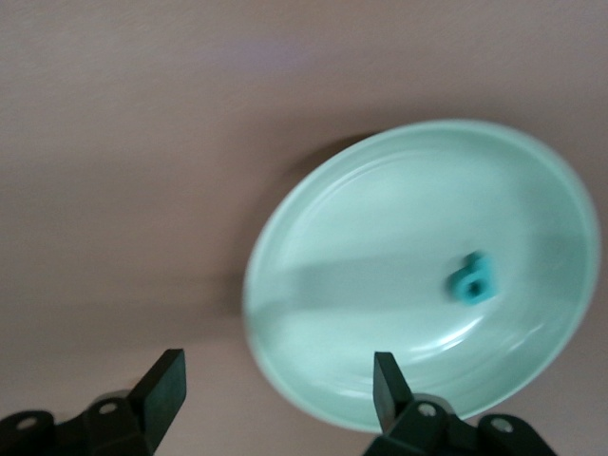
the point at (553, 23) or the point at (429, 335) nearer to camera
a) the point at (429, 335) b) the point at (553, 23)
b
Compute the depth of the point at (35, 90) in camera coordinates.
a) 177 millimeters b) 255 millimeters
a
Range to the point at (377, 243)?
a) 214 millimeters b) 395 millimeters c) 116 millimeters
a
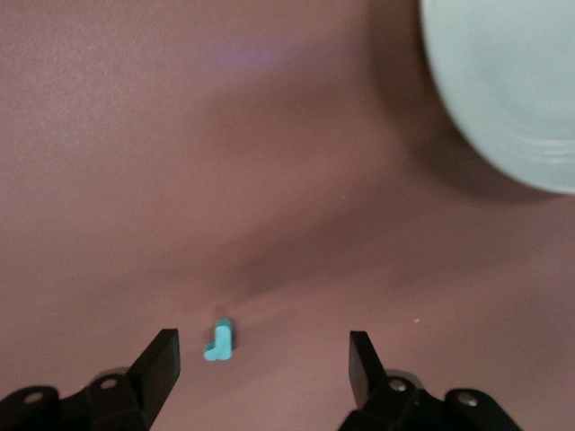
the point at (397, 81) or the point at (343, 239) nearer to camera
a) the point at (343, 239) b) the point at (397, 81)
b
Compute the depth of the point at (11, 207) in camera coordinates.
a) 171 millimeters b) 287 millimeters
a
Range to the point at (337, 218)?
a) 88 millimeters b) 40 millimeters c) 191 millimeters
c
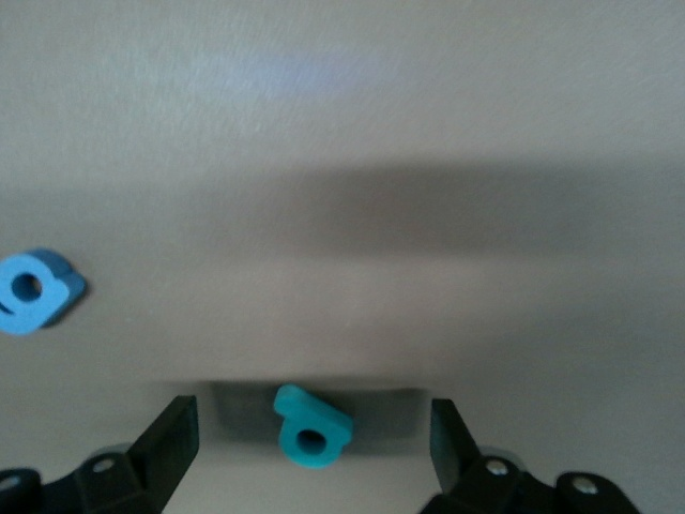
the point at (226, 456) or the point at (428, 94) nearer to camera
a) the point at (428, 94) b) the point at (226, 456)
a
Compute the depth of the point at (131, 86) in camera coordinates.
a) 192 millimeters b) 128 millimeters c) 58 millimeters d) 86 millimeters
b
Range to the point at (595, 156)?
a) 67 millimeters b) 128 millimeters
b
